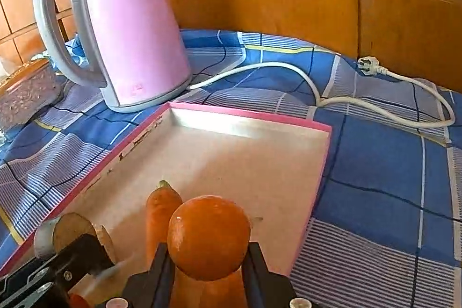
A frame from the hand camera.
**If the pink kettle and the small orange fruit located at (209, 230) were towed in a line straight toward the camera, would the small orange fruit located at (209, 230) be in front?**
Yes

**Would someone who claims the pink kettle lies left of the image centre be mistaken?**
No

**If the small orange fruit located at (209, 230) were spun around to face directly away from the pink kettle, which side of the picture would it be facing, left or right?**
Right

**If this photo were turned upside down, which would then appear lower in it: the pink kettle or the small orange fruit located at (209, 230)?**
The pink kettle

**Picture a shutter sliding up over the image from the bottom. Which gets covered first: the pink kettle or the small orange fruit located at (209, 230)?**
The small orange fruit

